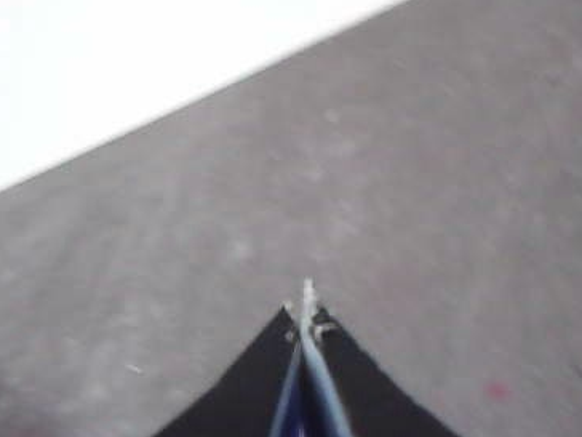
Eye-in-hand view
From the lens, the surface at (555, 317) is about 34.7 cm away.
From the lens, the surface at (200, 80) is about 82.7 cm away.
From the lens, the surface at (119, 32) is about 79.9 cm away.
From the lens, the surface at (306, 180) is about 56.0 cm away.
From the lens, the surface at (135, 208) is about 67.1 cm away.
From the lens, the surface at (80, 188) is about 78.0 cm away.
